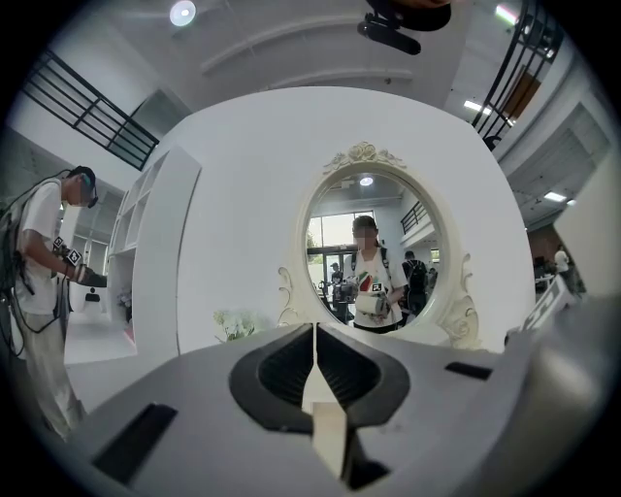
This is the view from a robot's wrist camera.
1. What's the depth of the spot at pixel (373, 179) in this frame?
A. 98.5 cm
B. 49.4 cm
B.
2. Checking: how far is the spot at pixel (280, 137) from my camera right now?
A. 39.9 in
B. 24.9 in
B.
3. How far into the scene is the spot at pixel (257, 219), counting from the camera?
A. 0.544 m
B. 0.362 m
A.
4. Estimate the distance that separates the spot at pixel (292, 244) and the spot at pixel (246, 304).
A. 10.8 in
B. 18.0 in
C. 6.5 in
A.
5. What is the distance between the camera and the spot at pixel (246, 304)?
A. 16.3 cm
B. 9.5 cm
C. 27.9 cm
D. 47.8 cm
D.
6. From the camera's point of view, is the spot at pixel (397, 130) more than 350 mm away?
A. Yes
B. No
A.
